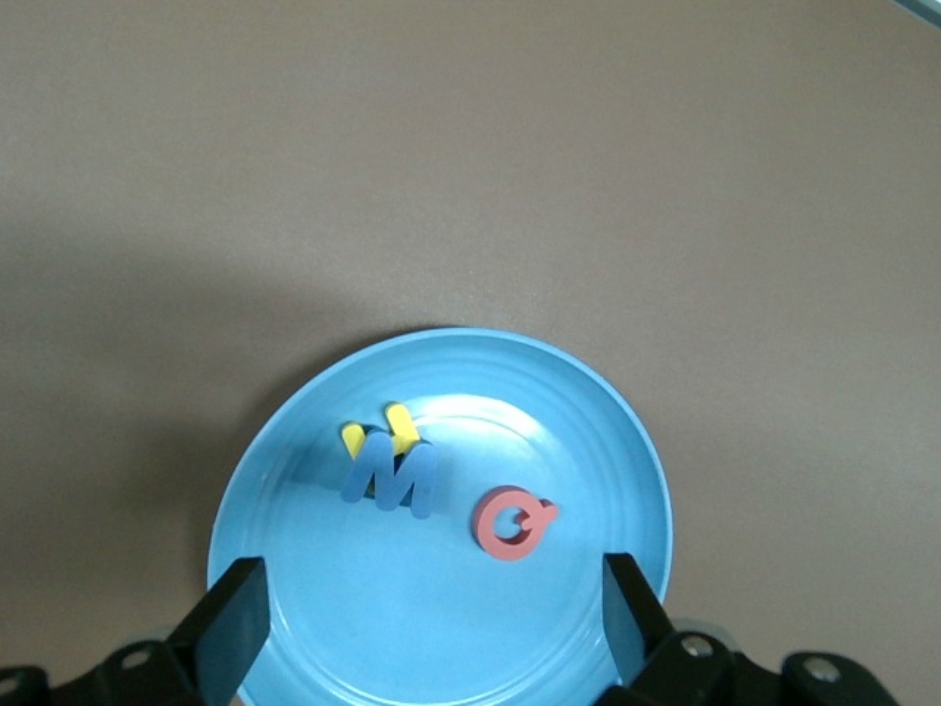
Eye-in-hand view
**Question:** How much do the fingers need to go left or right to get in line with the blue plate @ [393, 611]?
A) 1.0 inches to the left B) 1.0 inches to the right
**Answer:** A) 1.0 inches to the left

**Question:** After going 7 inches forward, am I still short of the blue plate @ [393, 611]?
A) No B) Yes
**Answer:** A) No

